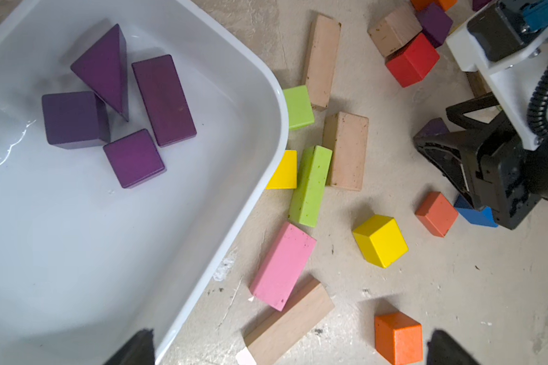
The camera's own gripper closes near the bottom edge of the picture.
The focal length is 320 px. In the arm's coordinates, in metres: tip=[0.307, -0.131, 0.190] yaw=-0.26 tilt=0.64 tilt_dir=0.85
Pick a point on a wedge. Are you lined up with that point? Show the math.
Wedge: at (106, 66)
Where the gripper would land if lowered straight down: (225, 251)
Gap right in the image ≈ -0.083 m
Gap up in the image ≈ 0.120 m
Image right, in the arm's axes = (cos(yaw), sin(yaw)) = (cos(-0.26), sin(-0.26)) = (0.966, -0.257)
Image up, in the arm's axes = (-sin(yaw), cos(yaw)) = (0.257, 0.966)
Move = gap right · image right + gap up · image up = -0.083 · (0.966, -0.257) + 0.120 · (0.257, 0.966) = (-0.049, 0.137) m
Target = tip + move = (0.307, -0.131) + (-0.049, 0.137) = (0.258, 0.006) m
Distance to move = √((-0.049)² + 0.137²) = 0.145 m
Lined up (within 0.02 m)? 0.145 ≥ 0.02, so no
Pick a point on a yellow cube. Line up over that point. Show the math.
Yellow cube: at (381, 241)
Where the gripper would land if lowered straight down: (225, 251)
Gap right in the image ≈ 0.123 m
Gap up in the image ≈ 0.007 m
Image right, in the arm's axes = (cos(yaw), sin(yaw)) = (cos(-0.26), sin(-0.26)) = (0.966, -0.257)
Image up, in the arm's axes = (-sin(yaw), cos(yaw)) = (0.257, 0.966)
Move = gap right · image right + gap up · image up = 0.123 · (0.966, -0.257) + 0.007 · (0.257, 0.966) = (0.121, -0.025) m
Target = tip + move = (0.307, -0.131) + (0.121, -0.025) = (0.428, -0.156) m
Distance to move = √(0.121² + (-0.025)²) = 0.124 m
Lined up before the move (within 0.02 m)? 0.124 ≥ 0.02, so no
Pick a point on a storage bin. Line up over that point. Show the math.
Storage bin: at (196, 18)
Where the gripper would land if lowered straight down: (225, 251)
Gap right in the image ≈ -0.028 m
Gap up in the image ≈ 0.144 m
Image right, in the arm's axes = (cos(yaw), sin(yaw)) = (cos(-0.26), sin(-0.26)) = (0.966, -0.257)
Image up, in the arm's axes = (-sin(yaw), cos(yaw)) = (0.257, 0.966)
Move = gap right · image right + gap up · image up = -0.028 · (0.966, -0.257) + 0.144 · (0.257, 0.966) = (0.010, 0.146) m
Target = tip + move = (0.307, -0.131) + (0.010, 0.146) = (0.317, 0.015) m
Distance to move = √(0.010² + 0.146²) = 0.146 m
Lined up before the move (within 0.02 m)? 0.146 ≥ 0.02, so no
